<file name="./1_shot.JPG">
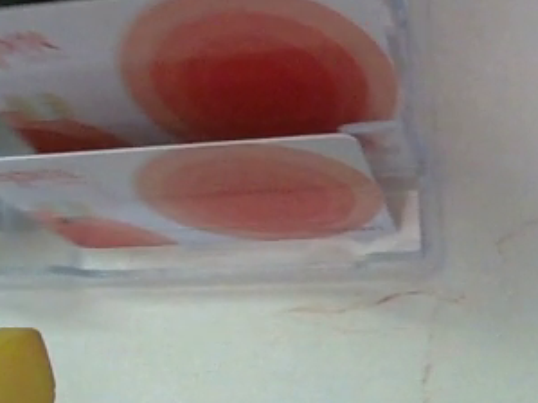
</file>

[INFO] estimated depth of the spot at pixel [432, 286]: 17.4 centimetres
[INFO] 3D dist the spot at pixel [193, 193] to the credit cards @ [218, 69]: 3.4 centimetres
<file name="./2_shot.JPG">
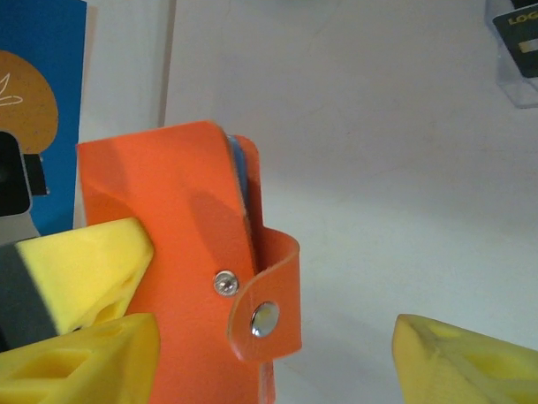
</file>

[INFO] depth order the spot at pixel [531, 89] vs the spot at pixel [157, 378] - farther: The spot at pixel [531, 89]
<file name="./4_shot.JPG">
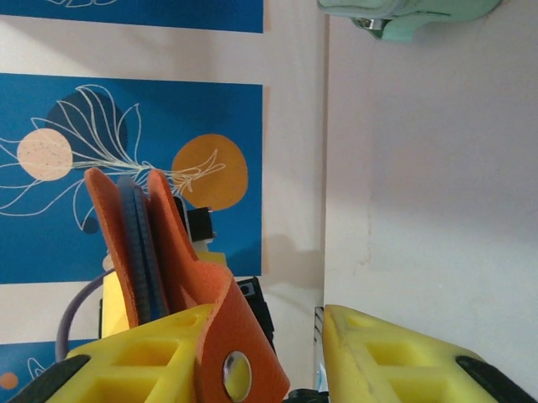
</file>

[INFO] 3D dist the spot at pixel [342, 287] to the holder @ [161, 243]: 55.2 centimetres
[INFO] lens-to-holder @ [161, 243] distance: 9.4 centimetres
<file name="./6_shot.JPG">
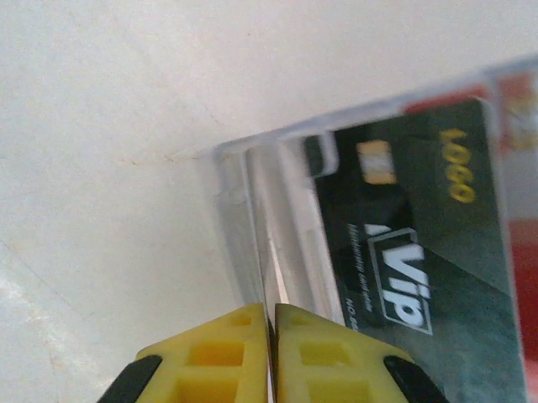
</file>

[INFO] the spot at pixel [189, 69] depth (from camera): 11.9 centimetres
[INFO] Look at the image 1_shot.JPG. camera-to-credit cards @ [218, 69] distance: 13.2 centimetres
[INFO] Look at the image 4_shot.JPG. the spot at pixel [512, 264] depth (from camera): 25.0 centimetres
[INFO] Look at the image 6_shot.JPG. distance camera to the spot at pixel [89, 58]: 11.2 centimetres
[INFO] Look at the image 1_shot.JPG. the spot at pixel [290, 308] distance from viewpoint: 18.5 centimetres
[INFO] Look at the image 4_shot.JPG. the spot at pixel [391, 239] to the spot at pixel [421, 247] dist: 6.4 centimetres
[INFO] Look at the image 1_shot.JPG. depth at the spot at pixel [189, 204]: 16.2 centimetres
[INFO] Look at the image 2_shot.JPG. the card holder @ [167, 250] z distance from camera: 11.5 centimetres
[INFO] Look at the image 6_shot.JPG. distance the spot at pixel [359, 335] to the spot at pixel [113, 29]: 12.2 centimetres
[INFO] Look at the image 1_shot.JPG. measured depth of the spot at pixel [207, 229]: 17.7 centimetres
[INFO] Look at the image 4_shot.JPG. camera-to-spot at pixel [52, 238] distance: 65.6 centimetres
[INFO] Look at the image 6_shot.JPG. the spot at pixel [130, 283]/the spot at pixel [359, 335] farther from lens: The spot at pixel [130, 283]
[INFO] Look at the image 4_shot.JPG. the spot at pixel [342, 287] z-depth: 60.0 centimetres
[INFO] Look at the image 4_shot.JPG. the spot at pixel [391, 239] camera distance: 42.7 centimetres
